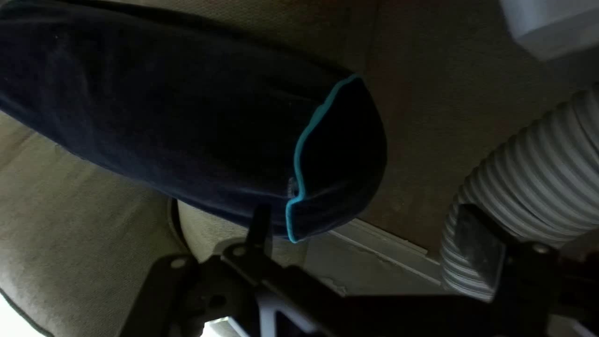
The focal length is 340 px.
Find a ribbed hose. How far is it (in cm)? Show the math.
Pixel: (533, 183)
Endpoints: (497, 149), (561, 245)
Span in pixels = √((561 - 497)² + (245 - 149)²) = 115 px
Real span ≈ 12.4 cm
Depth = focal length × real span / span in pixels = 340 × 12.4 / 115 = 36.7 cm
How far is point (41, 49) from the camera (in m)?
0.31
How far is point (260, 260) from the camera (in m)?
0.11
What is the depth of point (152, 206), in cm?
59.6
